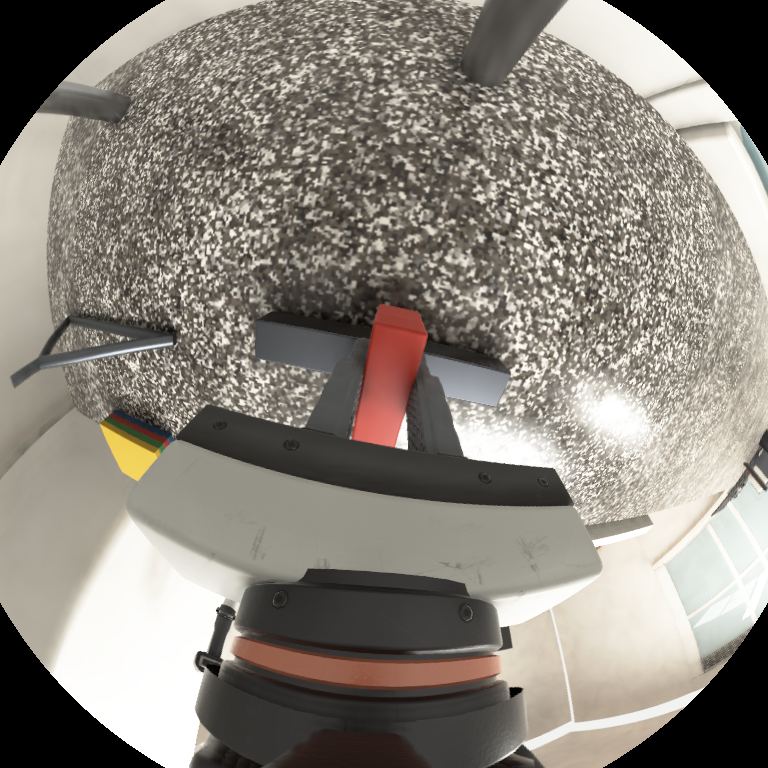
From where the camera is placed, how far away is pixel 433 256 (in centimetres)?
20.0

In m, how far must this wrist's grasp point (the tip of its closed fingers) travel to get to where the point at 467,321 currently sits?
0.081

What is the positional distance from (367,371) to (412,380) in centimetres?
2.6

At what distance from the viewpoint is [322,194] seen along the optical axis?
0.583 feet

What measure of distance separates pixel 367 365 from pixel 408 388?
0.090ft

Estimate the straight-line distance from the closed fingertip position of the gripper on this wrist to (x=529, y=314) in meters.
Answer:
0.140

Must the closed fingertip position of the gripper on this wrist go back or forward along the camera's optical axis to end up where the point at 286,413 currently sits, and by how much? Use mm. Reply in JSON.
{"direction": "forward", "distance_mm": 72}

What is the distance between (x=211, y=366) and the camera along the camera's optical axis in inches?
10.07

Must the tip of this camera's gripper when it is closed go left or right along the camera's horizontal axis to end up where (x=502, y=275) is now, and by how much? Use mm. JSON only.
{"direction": "right", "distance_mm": 100}

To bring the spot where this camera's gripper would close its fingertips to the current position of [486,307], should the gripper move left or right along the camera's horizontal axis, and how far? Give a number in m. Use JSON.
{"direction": "right", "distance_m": 0.088}

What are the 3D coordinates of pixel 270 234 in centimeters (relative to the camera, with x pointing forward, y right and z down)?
(19.3, -9.9, -13.1)

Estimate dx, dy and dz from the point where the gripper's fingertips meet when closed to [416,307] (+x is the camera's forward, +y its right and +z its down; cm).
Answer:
(1.4, 2.5, -4.5)

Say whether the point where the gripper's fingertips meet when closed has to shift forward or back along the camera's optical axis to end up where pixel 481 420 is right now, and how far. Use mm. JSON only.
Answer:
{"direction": "forward", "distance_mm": 66}

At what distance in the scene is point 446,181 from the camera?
0.169 meters

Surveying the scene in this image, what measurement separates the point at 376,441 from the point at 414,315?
0.287 feet

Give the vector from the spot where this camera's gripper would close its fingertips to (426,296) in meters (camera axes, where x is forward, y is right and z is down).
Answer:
(0.009, 0.033, -0.054)

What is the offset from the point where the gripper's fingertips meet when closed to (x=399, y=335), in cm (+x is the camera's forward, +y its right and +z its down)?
(-6.8, 0.5, -0.5)

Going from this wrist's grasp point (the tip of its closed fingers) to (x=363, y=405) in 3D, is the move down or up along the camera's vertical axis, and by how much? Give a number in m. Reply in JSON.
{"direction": "down", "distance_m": 0.034}

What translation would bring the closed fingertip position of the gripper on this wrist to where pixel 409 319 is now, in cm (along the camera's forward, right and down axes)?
(-4.8, 1.2, -1.9)

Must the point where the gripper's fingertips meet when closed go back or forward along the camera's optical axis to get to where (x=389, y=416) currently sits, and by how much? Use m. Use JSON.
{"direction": "back", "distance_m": 0.044}
